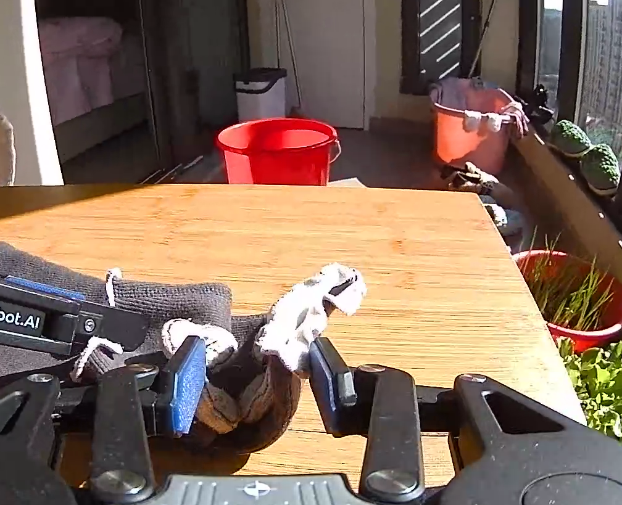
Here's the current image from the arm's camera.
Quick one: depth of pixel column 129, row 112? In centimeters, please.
221.1 cm

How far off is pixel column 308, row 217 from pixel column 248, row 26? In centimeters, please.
228.4 cm

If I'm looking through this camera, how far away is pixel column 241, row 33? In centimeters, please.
229.2 cm

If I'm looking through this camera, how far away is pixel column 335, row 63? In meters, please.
2.308 m

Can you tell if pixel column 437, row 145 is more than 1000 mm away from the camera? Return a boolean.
true

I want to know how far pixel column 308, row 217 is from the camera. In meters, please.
0.373 m

